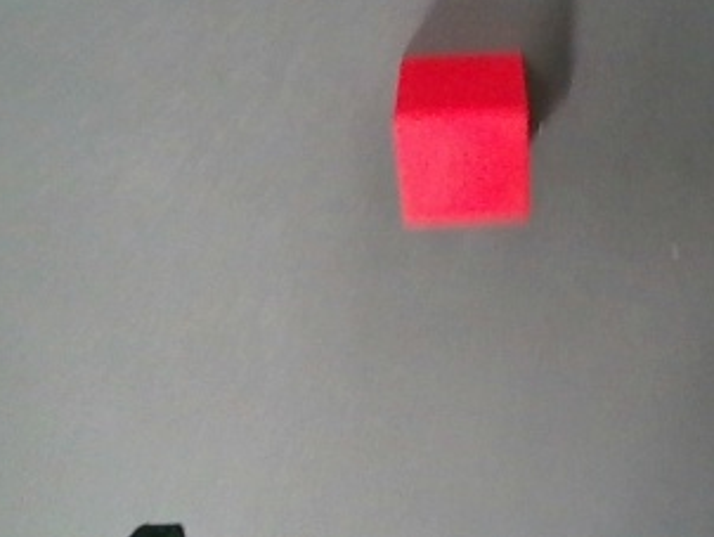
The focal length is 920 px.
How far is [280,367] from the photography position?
333 millimetres

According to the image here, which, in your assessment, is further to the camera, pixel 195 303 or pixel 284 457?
pixel 284 457

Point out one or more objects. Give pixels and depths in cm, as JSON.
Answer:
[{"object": "red cube", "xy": [462, 138], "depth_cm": 22.8}]

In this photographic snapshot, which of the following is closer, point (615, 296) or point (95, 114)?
point (95, 114)

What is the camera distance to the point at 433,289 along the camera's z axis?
304 mm

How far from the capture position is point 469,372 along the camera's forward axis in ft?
1.07

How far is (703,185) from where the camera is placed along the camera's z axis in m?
0.27

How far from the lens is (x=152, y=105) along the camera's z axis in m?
0.27

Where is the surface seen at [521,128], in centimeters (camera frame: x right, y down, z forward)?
(4.1, -3.5, 22.5)

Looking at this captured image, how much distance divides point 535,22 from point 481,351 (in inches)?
4.83

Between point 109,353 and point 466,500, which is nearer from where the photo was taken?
point 109,353

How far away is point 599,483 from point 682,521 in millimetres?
45

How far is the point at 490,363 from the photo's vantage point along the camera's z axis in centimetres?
32.3

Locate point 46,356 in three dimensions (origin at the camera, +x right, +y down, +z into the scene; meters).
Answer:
(-0.107, 0.030, 0.340)

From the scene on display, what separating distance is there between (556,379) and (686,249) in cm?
7.0

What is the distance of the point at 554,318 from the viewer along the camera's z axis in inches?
12.11

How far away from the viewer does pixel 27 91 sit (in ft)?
0.90

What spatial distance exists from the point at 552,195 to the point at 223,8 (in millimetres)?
110
